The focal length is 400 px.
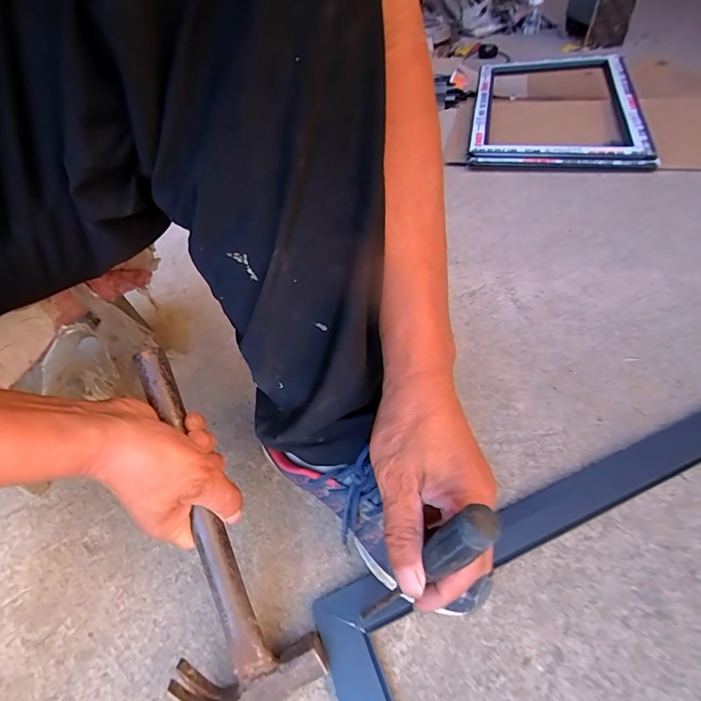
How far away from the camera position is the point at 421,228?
271 mm

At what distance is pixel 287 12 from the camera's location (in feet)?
0.461

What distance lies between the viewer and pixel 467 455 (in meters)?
0.253

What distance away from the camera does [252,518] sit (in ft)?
1.424

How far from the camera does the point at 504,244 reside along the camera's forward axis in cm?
65.6

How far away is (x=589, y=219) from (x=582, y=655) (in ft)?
2.006

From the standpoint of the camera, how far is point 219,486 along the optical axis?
0.316m

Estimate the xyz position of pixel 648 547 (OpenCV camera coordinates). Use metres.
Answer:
(0.283, 0.186, 0.378)

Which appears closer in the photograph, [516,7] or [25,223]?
[25,223]

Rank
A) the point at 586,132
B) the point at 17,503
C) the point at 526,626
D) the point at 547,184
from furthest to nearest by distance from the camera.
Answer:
the point at 586,132
the point at 547,184
the point at 17,503
the point at 526,626

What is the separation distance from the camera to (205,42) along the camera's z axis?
0.468 feet

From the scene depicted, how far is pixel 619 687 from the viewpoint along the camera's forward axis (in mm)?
318

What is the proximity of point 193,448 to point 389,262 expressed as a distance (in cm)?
20.2

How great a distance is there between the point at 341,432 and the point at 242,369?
0.916 feet

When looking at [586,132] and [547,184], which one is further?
[586,132]

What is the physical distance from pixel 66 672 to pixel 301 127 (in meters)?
0.491

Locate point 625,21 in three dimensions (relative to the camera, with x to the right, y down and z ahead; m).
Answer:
(0.842, -1.007, 1.222)

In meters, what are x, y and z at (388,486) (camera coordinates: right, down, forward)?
(0.025, 0.088, 0.259)

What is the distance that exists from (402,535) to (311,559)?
19.3 centimetres

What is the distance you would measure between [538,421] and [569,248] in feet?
1.105

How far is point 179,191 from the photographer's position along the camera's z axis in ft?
0.619

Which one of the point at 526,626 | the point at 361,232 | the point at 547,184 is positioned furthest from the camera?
the point at 547,184

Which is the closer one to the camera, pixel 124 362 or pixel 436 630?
pixel 436 630
